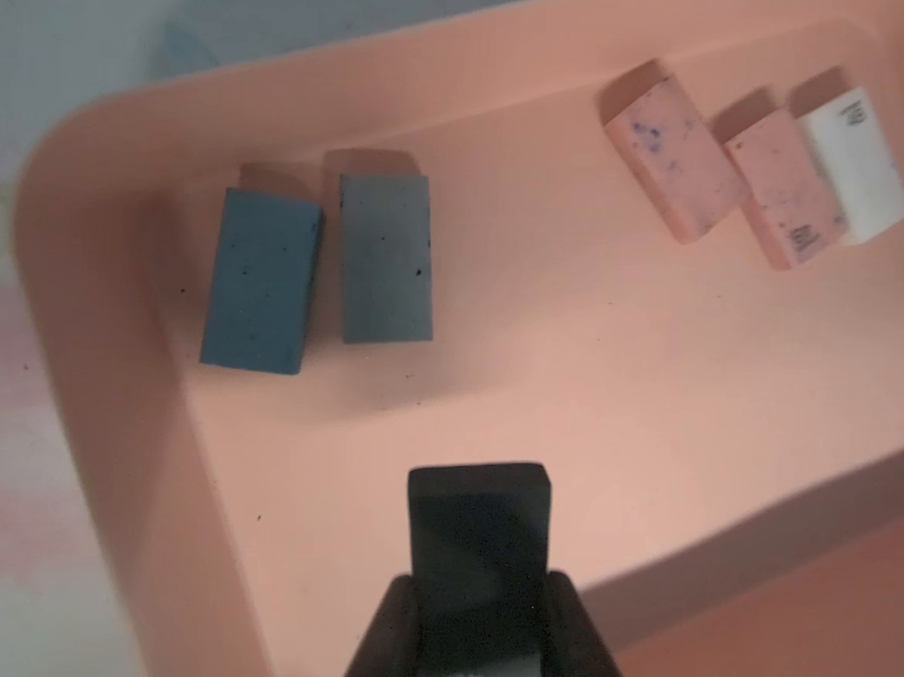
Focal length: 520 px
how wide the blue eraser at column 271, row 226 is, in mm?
24 millimeters
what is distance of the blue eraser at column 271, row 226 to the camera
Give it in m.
0.139 meters
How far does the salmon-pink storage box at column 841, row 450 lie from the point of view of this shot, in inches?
7.0 inches
